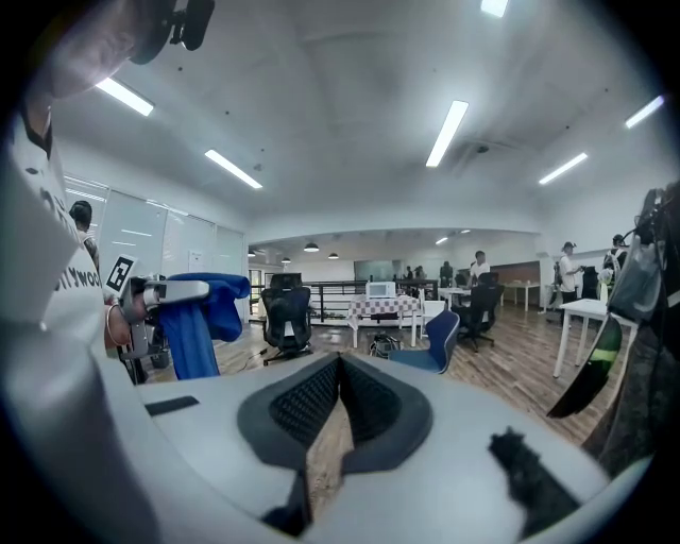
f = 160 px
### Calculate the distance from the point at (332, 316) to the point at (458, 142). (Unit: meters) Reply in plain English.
The 3D distance between the point at (332, 316) and the point at (458, 142) comes to 4.73m.

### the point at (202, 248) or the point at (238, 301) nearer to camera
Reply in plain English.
From the camera's viewpoint, the closer of the point at (202, 248) and the point at (238, 301) is the point at (202, 248).

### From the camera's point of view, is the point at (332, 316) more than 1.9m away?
yes

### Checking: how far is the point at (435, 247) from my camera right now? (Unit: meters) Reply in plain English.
The point at (435, 247) lies at roughly 5.11m from the camera.

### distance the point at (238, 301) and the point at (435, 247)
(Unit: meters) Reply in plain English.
The distance separating the point at (238, 301) and the point at (435, 247) is roughly 6.27m.

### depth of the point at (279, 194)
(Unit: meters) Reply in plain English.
Judging by eye, the point at (279, 194) is 3.85m from the camera.

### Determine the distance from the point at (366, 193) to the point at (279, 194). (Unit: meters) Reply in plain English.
The Euclidean distance from the point at (366, 193) to the point at (279, 194) measures 2.25m.

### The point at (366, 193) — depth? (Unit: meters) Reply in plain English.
Along the camera's viewing axis, the point at (366, 193) is 3.46m out.

